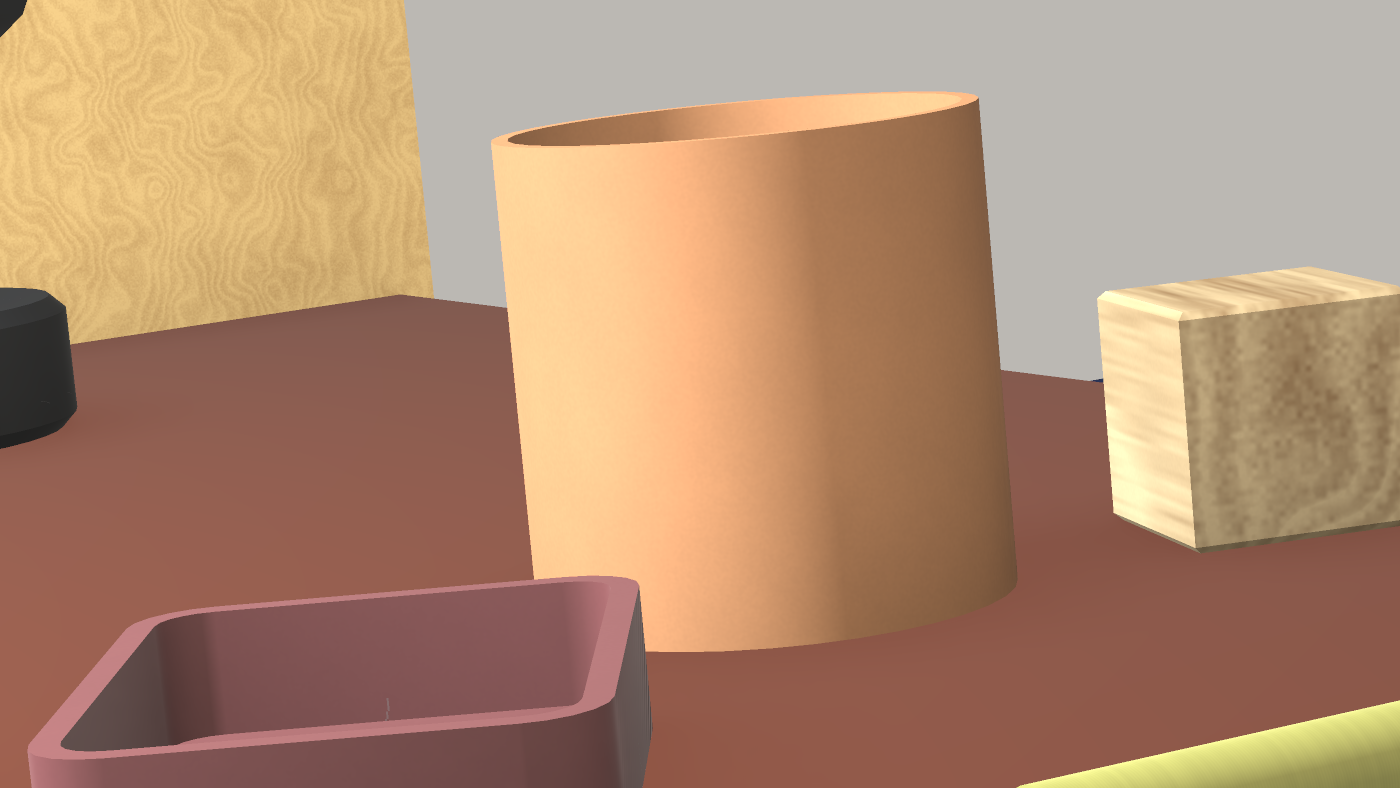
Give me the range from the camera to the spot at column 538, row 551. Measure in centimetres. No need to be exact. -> 71 centimetres
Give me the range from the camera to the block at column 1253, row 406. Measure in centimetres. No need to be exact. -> 73 centimetres
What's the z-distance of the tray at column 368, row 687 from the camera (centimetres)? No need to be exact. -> 64 centimetres
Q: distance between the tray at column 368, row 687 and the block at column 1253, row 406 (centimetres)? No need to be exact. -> 19 centimetres
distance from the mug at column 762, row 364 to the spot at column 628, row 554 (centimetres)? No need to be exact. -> 4 centimetres
